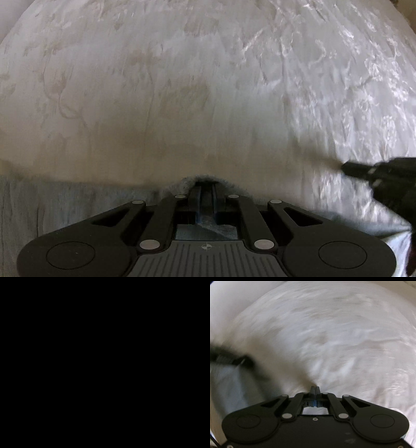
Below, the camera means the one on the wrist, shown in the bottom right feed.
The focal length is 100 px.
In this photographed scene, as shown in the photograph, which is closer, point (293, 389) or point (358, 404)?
point (358, 404)

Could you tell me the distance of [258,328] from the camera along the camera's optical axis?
25.1 centimetres

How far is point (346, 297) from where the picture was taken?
24.0 cm

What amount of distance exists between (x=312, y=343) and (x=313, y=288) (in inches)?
14.37

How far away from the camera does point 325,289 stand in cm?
30.9

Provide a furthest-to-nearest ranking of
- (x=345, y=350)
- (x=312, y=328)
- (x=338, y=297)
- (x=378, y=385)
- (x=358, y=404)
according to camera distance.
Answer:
(x=338, y=297) > (x=312, y=328) > (x=345, y=350) > (x=378, y=385) > (x=358, y=404)

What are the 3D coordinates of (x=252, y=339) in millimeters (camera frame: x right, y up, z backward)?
(-181, 83, -227)

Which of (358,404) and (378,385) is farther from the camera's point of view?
(378,385)

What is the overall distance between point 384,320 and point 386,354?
105 mm

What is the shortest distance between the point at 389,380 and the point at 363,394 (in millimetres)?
49

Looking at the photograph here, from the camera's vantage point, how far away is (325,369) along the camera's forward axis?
142 millimetres

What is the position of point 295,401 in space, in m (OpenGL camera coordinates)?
(-0.017, -0.029, -0.079)

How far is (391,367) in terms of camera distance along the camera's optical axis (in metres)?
0.12

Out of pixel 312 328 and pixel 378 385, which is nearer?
pixel 378 385

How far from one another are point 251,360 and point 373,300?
0.39 meters

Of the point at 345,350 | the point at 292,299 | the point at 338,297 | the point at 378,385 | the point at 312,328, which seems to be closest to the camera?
the point at 378,385

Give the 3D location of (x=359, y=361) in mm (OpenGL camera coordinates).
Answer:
(66, 10, -136)

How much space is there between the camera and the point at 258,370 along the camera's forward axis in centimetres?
16.8

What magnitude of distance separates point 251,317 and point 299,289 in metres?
0.28

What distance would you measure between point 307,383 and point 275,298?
51.6 cm

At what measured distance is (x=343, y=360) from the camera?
5.62 inches

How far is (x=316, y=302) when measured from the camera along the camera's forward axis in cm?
25.2

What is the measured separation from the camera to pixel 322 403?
98 millimetres
